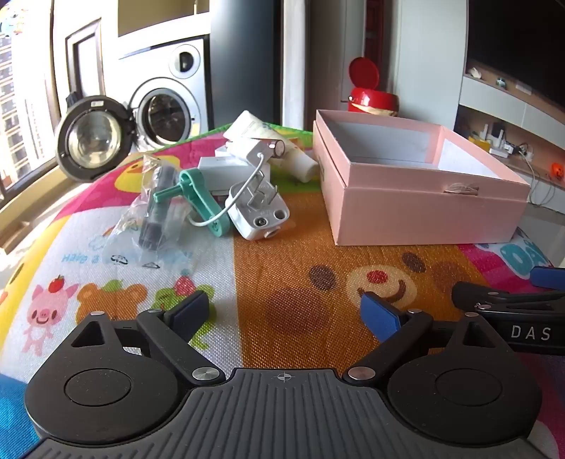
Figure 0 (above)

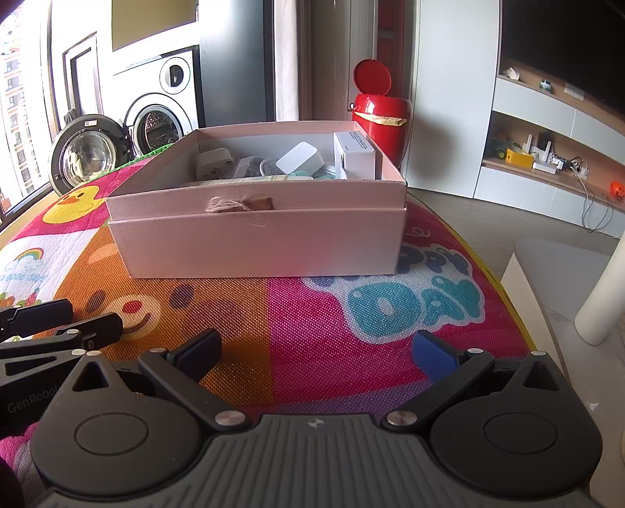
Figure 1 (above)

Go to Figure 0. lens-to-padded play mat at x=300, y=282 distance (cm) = 17.6
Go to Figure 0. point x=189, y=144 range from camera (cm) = 40.1
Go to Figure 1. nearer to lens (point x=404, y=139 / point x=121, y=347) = point x=121, y=347
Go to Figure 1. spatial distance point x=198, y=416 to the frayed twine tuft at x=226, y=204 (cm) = 12.5
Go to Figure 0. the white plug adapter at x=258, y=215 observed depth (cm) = 20.0
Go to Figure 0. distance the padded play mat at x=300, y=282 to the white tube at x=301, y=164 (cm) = 14.8
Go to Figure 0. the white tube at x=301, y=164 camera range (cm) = 27.7
